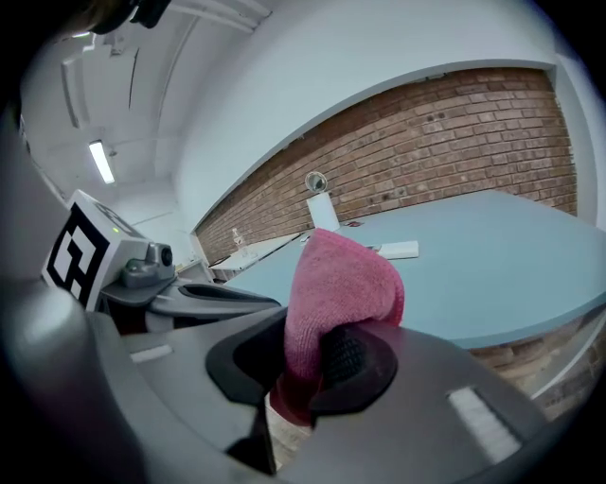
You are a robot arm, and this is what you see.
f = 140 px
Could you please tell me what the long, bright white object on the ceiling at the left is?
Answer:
A ceiling light
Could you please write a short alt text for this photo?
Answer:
A robotic gripper holds up a piece of fabric beside a table in a bright room.
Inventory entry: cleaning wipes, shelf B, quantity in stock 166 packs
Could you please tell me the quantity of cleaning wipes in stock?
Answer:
There are 166 packs of cleaning wipes in stock.
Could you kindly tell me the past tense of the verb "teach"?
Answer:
Taught
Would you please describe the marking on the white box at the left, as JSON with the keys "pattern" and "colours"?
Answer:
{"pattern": "square fiducial marker", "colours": ["black", "white"]}
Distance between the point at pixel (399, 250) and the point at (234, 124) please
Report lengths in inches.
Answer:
60
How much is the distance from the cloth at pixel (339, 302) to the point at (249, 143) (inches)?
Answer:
51
